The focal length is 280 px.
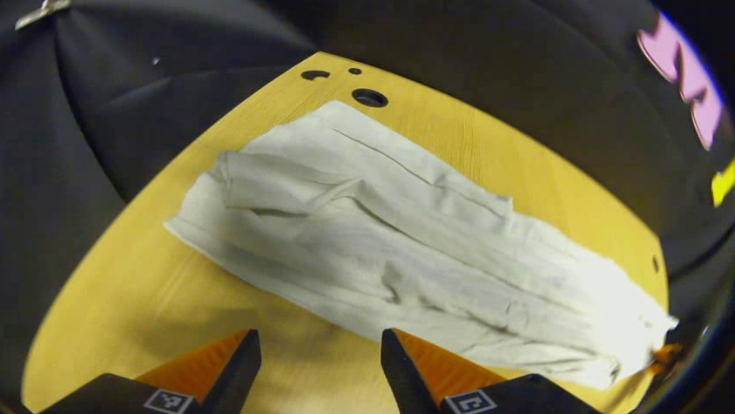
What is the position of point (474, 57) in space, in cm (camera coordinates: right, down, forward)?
(18.3, -26.9, 36.8)

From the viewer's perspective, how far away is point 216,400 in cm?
6.0

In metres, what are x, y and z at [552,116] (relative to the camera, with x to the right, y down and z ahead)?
(0.350, -0.186, 0.408)

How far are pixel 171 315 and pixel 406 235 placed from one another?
0.206 meters

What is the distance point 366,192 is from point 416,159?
0.322 ft

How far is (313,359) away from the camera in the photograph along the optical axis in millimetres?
159

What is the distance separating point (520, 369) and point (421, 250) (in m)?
0.167

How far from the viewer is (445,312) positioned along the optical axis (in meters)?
0.201

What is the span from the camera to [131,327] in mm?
126

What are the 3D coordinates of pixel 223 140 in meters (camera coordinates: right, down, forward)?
(-0.153, -0.083, 0.264)

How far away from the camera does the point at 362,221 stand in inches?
9.40

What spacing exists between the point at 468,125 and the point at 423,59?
0.484 feet

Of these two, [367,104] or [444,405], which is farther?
[367,104]

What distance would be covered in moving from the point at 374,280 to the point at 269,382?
0.114 m

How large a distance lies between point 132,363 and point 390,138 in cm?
36.0

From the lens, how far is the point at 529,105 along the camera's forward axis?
414 millimetres

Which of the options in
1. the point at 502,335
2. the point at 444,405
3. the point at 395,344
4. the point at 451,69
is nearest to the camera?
the point at 444,405

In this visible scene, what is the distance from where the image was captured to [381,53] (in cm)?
42.1

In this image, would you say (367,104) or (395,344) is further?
(367,104)

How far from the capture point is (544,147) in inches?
19.55

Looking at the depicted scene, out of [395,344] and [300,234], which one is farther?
[300,234]

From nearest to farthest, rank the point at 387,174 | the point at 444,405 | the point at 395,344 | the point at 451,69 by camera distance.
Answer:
the point at 444,405
the point at 395,344
the point at 387,174
the point at 451,69

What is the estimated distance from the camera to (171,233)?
0.596 feet
